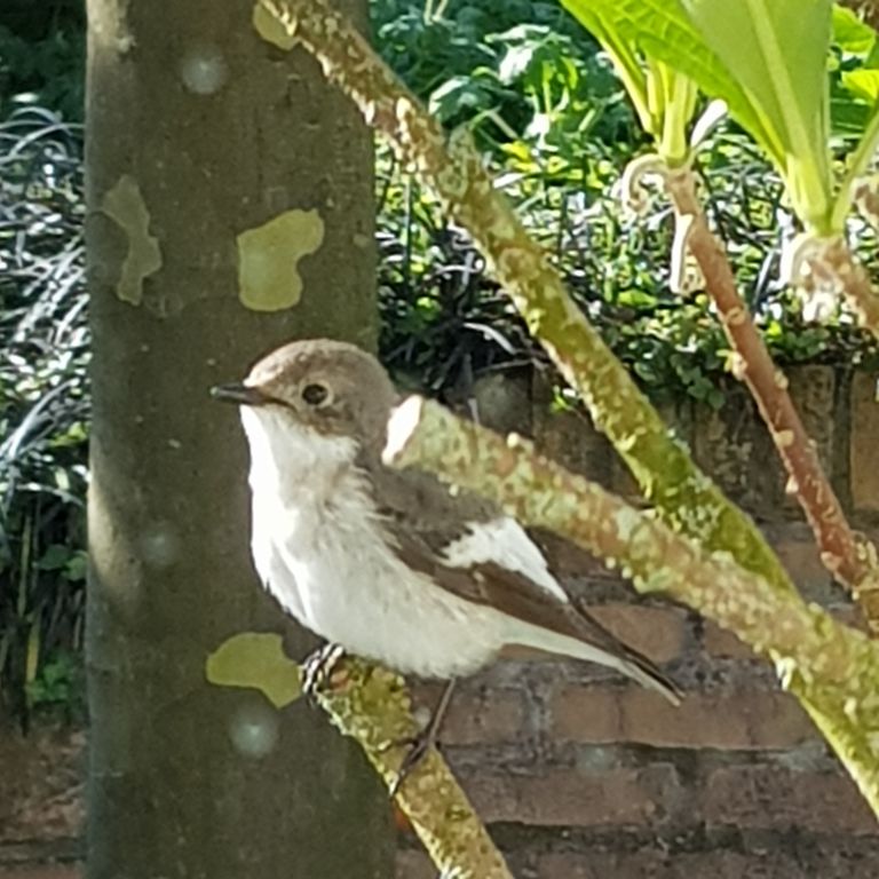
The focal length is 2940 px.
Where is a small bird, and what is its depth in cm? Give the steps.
Position in the image: (392, 535)
Endpoints: (216, 387), (676, 703)
Apparent size = sqrt((676 - 216)^2 + (703 - 387)^2) = 558 px
Actual size: about 12.8 cm
Depth = focal length * actual size / apparent size = 2940 * 12.8 / 558 = 67.4 cm
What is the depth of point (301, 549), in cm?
66.6
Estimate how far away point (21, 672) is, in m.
0.999
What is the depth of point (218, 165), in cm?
76.8
